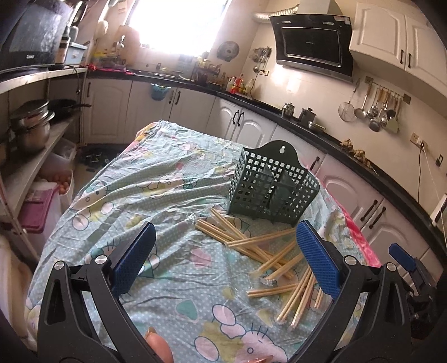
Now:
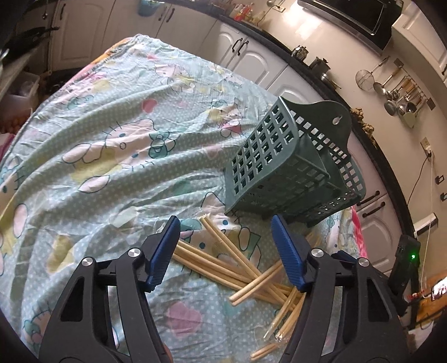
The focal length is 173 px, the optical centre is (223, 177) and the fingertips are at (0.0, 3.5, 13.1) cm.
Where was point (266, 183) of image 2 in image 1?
[241, 192]
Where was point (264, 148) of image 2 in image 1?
[238, 176]
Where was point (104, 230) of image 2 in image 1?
[162, 213]
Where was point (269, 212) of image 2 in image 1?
[253, 212]
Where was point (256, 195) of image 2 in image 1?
[239, 199]
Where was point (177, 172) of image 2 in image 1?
[198, 195]
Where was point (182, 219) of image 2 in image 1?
[201, 213]
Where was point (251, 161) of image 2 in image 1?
[235, 185]
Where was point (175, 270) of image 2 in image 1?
[198, 232]
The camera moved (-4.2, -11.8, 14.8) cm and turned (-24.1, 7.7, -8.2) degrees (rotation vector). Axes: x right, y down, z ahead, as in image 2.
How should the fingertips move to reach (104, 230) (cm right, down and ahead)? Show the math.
Match in image 1: (162, 213)
Lens distortion: too large to triangulate
Depth by eye ≈ 11.6 cm
Right of the camera ≈ -10.0 cm
Down from the camera ≈ 4.5 cm
Offset = (right, down, depth) − fingertips = (-10.0, 4.5, 11.6) − (0.0, 3.5, 13.1) = (-10.0, 1.0, -1.5) cm
If I closed now, would that point be between the fingertips? no
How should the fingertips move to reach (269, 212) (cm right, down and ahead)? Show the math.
Match in image 1: (253, 212)
Lens distortion: small
Corrected for the turn = (253, 212) rotated by (24.1, -7.7, 8.2) degrees = (229, 141)
Shift in y = 141 − 212 = -71 px
Pixels from centre = 141 − 177 = -36 px
Depth = (focal length × move down − pixels from centre × move ahead) ÷ shift = (173 × (-11.8) − (-36) × 14.8) ÷ (-71) = (-2041.4 − (-532.8)) ÷ (-71) = -1508.6 ÷ (-71) = 21.2 cm
Right of the camera ≈ 5.9 cm
Down from the camera ≈ 4.4 cm
Offset = (right, down, depth) − fingertips = (5.9, 4.4, 21.2) − (0.0, 3.5, 13.1) = (5.9, 0.9, 8.1) cm
If I closed now, would that point be between the fingertips? no
